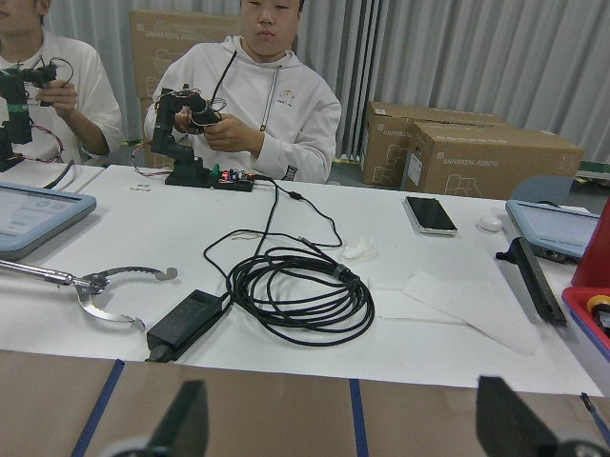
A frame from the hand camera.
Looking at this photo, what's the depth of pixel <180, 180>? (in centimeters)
101 centimetres
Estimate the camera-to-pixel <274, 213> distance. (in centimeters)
93 centimetres
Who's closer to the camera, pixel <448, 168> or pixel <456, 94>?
pixel <448, 168>
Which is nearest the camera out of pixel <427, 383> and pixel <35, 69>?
pixel <427, 383>
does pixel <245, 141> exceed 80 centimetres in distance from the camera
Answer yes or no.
yes
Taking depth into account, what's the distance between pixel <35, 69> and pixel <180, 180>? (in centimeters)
43 centimetres
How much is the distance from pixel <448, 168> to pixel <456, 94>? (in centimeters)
94 centimetres
